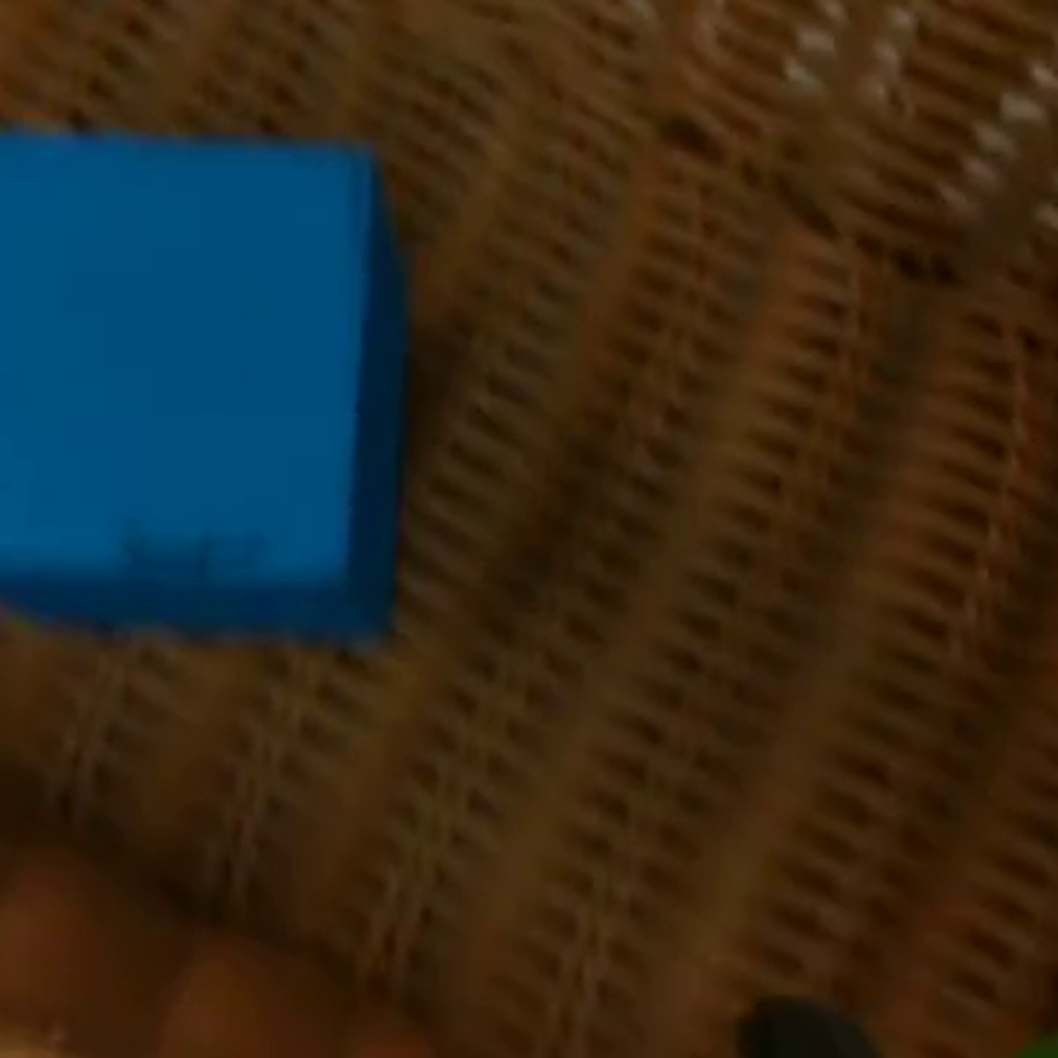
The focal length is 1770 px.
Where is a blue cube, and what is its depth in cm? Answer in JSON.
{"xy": [164, 358], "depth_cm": 20.5}
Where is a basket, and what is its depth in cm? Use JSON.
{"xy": [925, 568], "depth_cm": 25.6}
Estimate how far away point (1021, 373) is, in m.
0.26
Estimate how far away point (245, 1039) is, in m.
0.22
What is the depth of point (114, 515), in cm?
20.3
